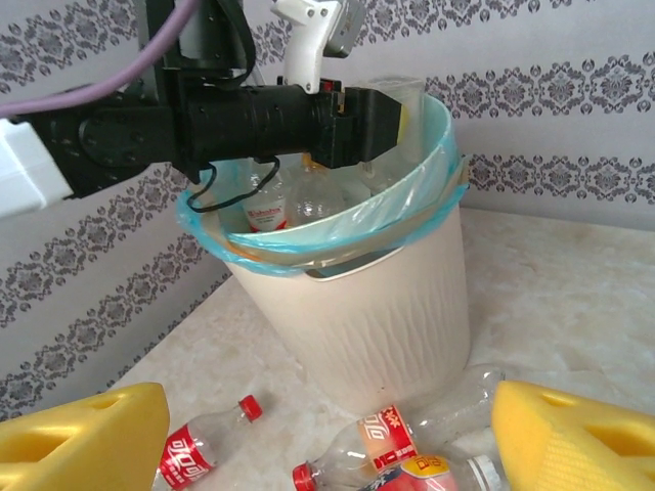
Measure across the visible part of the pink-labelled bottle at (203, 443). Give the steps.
True size ≈ 6.1 cm
Edges: (188, 423), (218, 464)
Apparent size = √((218 − 188)² + (464 − 423)²) = 51 px
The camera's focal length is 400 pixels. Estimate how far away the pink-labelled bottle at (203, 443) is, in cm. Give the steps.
Distance = focal length × true size / apparent size = 400 × 6.1 / 51 = 47.8 cm
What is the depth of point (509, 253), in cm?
61.0
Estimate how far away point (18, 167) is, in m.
0.223
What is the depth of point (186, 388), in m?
0.617
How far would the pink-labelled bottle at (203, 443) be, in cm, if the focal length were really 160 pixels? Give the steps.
Distance = focal length × true size / apparent size = 160 × 6.1 / 51 = 19.1 cm
